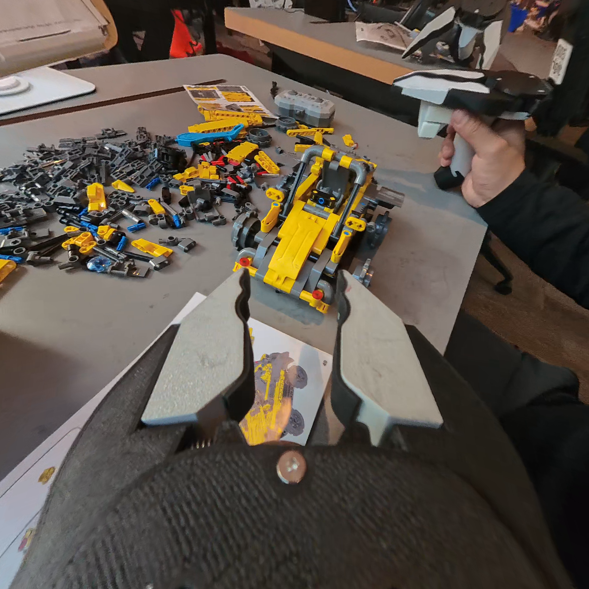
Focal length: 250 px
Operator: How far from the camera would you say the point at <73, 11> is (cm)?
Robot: That's 35.2 centimetres.
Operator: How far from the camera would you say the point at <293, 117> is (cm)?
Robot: That's 44.5 centimetres.
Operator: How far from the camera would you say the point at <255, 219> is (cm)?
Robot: That's 22.6 centimetres.
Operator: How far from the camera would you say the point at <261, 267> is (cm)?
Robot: That's 19.8 centimetres.
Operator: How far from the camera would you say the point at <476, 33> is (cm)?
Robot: That's 47.7 centimetres.
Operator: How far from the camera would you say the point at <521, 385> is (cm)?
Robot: That's 30.1 centimetres.
